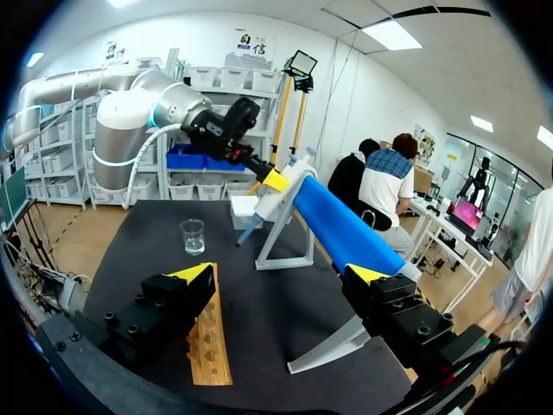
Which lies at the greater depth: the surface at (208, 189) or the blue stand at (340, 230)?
The surface at (208, 189).
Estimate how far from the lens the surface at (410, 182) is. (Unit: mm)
1000 millimeters.
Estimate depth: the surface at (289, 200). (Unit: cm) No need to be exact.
39 centimeters.
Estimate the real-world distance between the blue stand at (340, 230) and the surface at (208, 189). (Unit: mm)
1911 millimeters.
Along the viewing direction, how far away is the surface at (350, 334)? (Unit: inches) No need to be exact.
6 inches.
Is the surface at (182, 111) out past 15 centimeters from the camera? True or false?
True.
